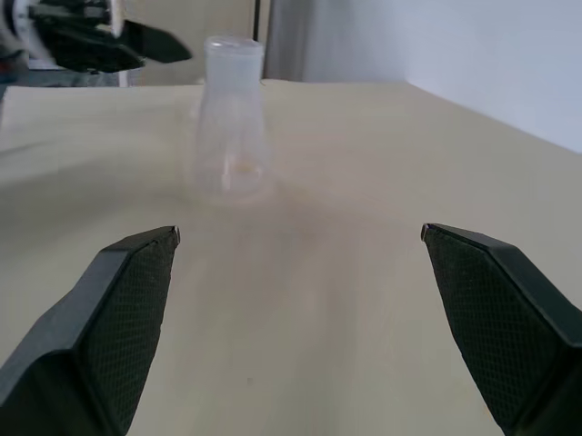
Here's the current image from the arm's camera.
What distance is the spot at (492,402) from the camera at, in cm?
7.0 centimetres.
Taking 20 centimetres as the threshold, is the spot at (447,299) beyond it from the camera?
No.
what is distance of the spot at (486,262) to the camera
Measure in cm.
7.2 centimetres.
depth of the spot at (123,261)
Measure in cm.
7.0 centimetres.
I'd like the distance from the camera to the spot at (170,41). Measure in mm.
311 millimetres.
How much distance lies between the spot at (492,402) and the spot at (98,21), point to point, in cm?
35.7 centimetres.
